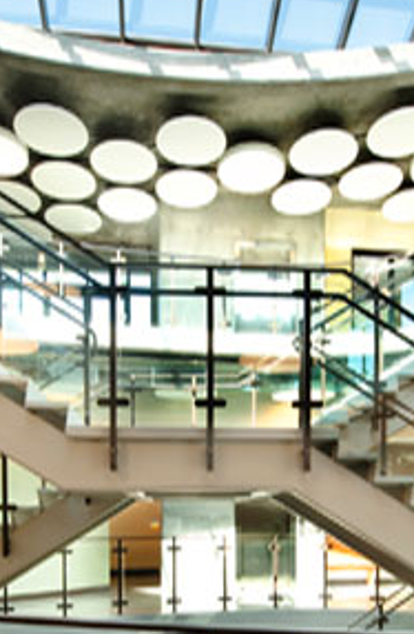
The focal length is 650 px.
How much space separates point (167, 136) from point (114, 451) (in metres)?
5.40

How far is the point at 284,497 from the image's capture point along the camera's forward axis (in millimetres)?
4916

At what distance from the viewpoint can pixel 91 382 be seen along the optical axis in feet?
14.5

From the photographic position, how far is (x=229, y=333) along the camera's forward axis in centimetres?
474

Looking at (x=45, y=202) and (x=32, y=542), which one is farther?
(x=45, y=202)

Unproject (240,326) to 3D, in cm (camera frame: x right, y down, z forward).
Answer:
(25, 10, 491)

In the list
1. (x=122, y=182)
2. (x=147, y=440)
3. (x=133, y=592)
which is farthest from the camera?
(x=122, y=182)

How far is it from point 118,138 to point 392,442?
19.7 feet

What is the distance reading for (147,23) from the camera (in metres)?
9.20

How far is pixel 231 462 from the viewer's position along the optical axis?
428 centimetres

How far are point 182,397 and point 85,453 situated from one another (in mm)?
855

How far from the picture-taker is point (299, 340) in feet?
14.6

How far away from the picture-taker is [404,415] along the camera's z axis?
14.5 ft

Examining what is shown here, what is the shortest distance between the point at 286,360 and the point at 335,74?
4.96m

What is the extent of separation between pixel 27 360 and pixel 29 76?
4.76m

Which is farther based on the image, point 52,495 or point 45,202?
point 45,202

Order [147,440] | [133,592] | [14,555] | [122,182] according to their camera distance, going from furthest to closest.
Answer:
[122,182] → [133,592] → [14,555] → [147,440]

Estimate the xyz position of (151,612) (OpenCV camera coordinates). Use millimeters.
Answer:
(-655, 3446, 7047)

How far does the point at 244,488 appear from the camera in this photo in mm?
4258

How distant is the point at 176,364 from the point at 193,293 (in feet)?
2.34

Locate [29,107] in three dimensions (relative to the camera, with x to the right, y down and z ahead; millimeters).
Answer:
(-2048, -2332, 8153)

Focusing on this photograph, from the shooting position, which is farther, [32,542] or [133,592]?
[133,592]

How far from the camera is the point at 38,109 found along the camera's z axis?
8.18 m
